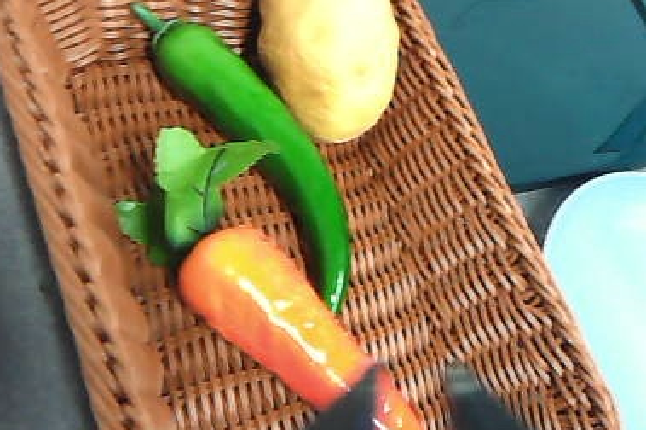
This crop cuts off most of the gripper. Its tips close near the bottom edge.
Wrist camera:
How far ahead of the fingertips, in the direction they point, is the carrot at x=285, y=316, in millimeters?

160 mm

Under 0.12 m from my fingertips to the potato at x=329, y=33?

no

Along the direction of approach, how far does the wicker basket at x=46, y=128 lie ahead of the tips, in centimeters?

15.9 cm

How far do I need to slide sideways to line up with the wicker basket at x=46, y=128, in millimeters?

left 128 mm

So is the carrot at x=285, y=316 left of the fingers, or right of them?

left

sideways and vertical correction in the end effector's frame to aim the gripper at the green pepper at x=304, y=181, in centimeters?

left 5.0 cm and down 2.7 cm

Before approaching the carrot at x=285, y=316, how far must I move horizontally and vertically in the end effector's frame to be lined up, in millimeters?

left 50 mm and down 63 mm

